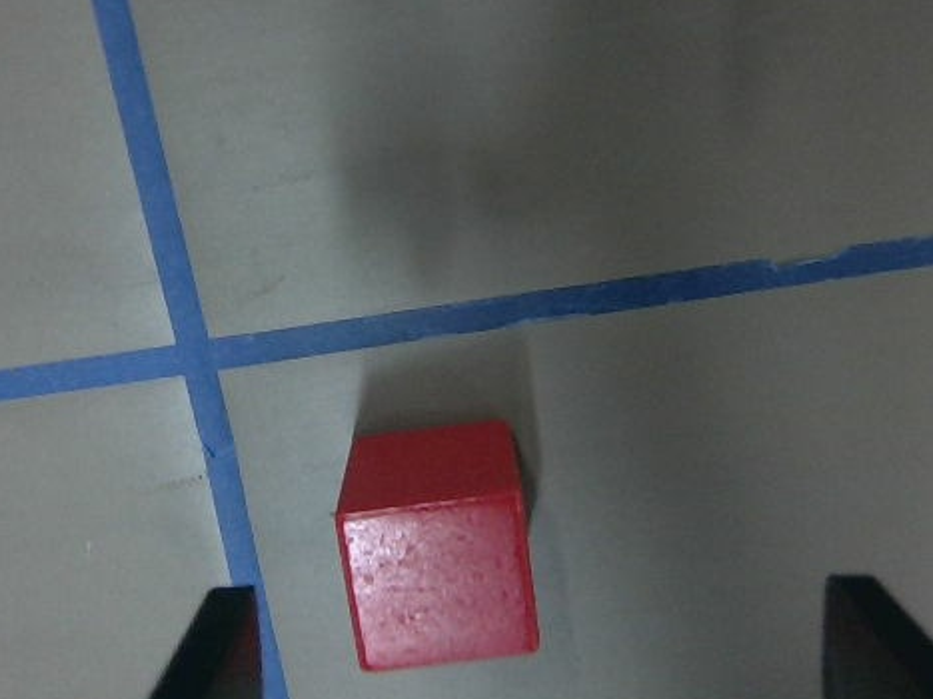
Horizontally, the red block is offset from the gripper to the left.
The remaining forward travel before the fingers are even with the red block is 6.2 cm.
